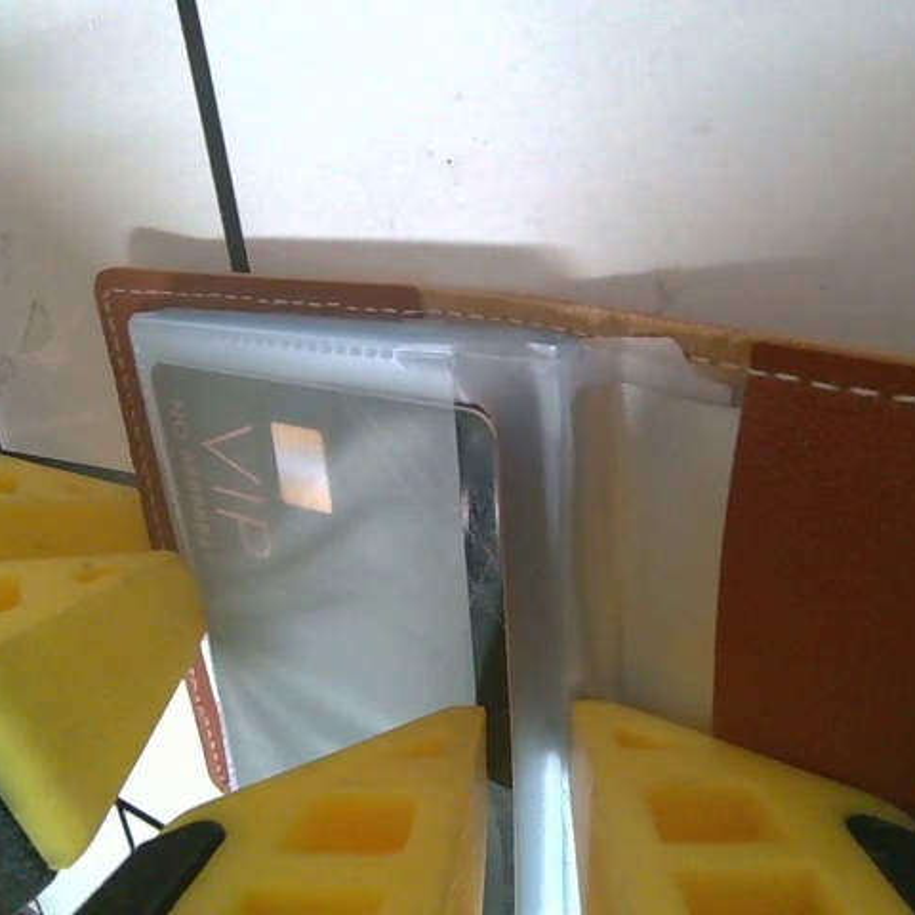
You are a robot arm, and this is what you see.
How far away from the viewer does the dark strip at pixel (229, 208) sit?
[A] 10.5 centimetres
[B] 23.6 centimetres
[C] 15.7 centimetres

A

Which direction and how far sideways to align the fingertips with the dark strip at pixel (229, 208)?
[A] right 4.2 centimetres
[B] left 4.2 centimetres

B

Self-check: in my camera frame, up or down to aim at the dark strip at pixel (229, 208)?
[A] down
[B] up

B

